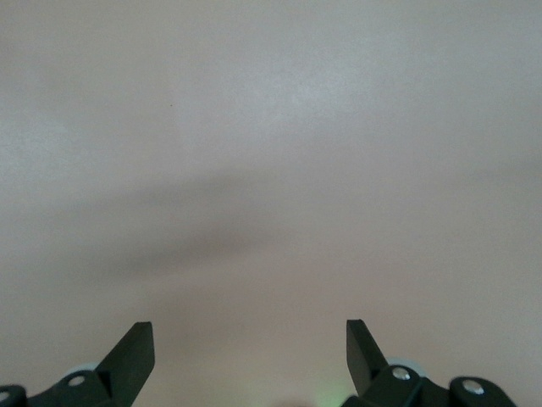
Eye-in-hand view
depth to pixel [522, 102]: 58 centimeters
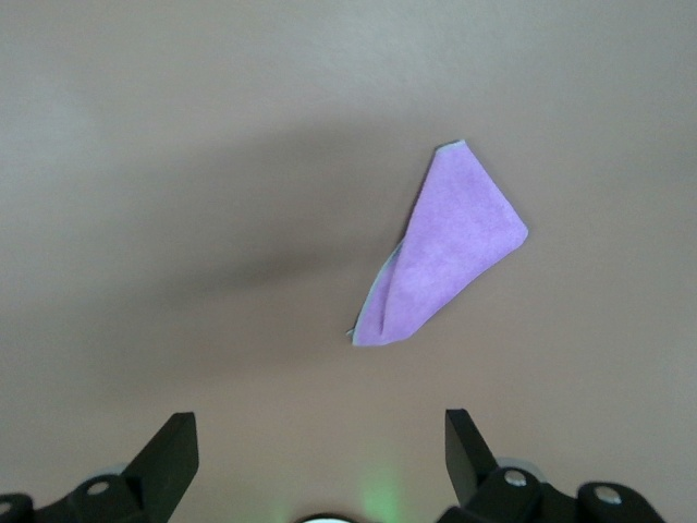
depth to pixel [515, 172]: 45 centimeters
